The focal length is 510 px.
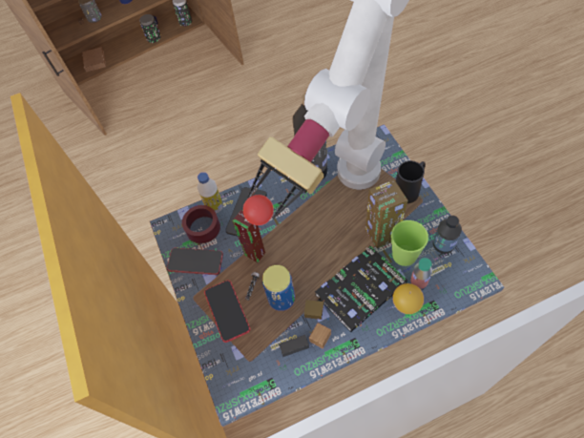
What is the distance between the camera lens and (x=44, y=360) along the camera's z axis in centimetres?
192.7

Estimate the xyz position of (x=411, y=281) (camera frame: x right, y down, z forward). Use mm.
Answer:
(305, 161, 1290)

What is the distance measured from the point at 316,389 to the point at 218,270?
0.696 meters

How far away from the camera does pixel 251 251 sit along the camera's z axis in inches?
52.15

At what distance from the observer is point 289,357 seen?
1.240 metres

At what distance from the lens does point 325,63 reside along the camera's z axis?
8.573 ft

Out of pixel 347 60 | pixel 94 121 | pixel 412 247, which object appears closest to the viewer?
pixel 347 60

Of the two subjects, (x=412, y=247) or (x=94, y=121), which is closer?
(x=412, y=247)

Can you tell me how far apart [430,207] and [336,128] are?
490mm

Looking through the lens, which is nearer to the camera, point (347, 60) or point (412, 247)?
point (347, 60)

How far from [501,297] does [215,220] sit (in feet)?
3.819

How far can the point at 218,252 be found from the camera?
139.3 cm

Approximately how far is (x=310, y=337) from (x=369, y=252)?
0.923ft

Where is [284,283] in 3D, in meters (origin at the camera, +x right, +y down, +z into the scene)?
(-0.017, 0.152, 1.188)

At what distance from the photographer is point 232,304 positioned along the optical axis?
1310mm

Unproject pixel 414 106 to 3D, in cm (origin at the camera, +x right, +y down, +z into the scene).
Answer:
(58.7, -53.8, 242.0)

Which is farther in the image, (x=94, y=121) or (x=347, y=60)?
(x=94, y=121)

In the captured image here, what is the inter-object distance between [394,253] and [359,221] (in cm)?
15.6

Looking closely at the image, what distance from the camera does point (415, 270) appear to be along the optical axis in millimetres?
1236

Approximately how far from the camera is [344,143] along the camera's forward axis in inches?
53.96

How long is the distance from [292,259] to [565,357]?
111.3 cm

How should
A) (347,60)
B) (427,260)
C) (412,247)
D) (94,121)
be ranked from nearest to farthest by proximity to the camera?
(347,60) → (427,260) → (412,247) → (94,121)

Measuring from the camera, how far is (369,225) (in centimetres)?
134.5
